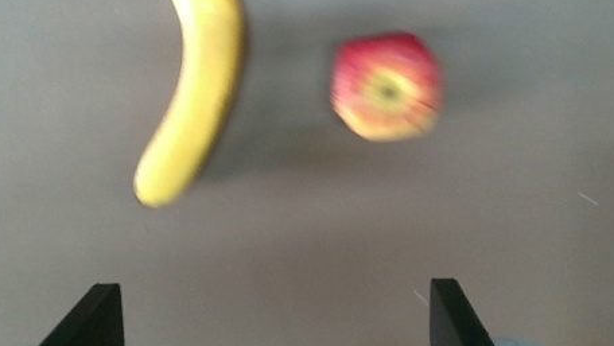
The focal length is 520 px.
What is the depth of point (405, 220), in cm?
38.9
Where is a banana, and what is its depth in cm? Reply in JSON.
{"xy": [191, 70], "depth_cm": 33.6}
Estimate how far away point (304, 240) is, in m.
0.396
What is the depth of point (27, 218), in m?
0.401
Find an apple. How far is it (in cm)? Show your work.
Location: (387, 85)
Edge pixels: (330, 87), (442, 87)
Size in pixels = 442 − 330 = 112 px
Physical size ≈ 6.7 cm
Distance = focal length × physical size / size in pixels = 520 × 6.7 / 112 = 31.1 cm
